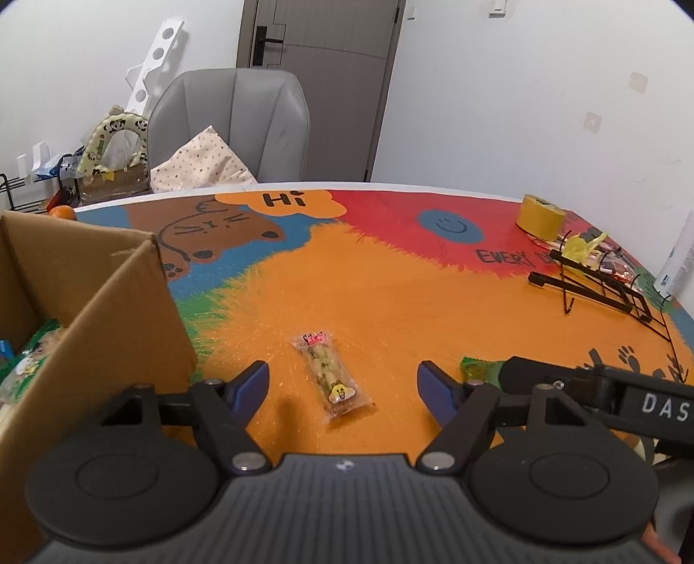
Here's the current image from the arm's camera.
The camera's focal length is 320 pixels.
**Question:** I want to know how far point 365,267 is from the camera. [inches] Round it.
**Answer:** Roughly 12 in from the viewpoint.

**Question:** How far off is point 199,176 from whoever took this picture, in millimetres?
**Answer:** Close to 766 mm.

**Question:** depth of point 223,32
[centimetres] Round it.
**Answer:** 118 cm.

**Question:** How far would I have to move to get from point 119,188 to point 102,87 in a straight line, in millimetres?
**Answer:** About 624 mm apart.

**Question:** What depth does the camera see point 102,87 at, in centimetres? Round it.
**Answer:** Estimated at 108 cm.

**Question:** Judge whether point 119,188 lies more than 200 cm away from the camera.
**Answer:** no

